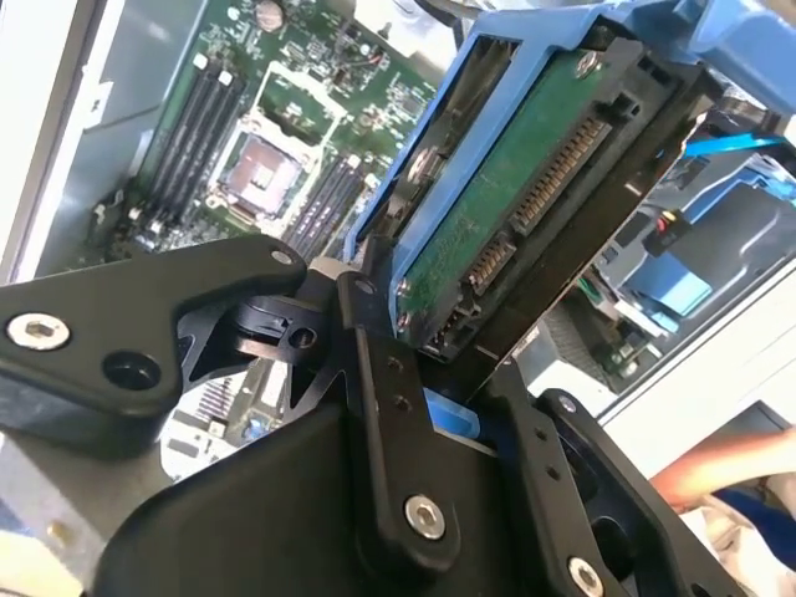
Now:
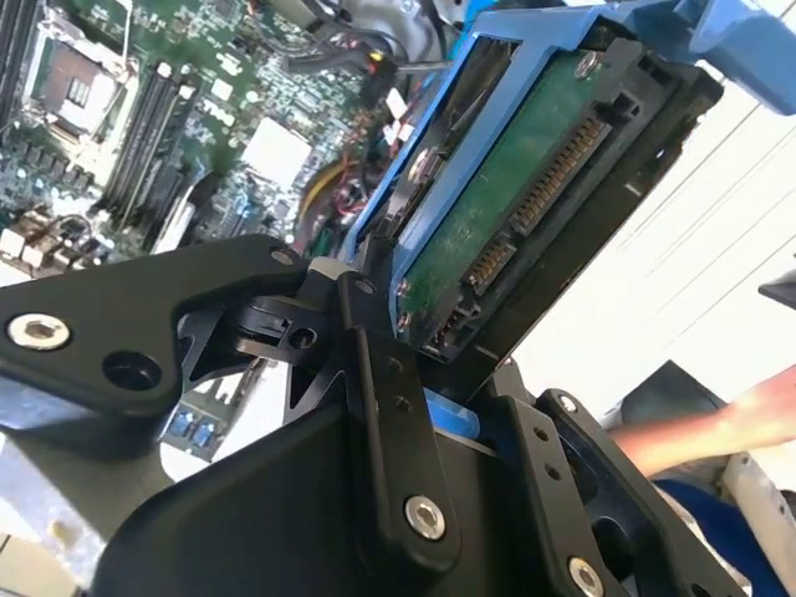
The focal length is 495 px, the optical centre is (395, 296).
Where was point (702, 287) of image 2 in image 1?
out of view
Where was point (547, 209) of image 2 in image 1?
moved
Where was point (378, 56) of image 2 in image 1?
hidden
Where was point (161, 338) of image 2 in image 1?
on the gripper
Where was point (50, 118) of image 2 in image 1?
[231, 199]
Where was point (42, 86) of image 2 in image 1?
[229, 172]
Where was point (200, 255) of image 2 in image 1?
on the gripper
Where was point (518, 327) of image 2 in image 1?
on the gripper
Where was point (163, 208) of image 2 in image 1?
hidden
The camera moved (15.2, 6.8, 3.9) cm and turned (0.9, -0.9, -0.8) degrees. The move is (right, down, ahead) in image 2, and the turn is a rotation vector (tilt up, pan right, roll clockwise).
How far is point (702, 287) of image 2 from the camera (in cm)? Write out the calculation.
Same point in image 1: out of view, so can't triangulate
Depth by eye: about 51.1 cm
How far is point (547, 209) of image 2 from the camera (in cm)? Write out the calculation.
Same point in image 1: it moved, so can't triangulate
Depth by eye: about 9.6 cm
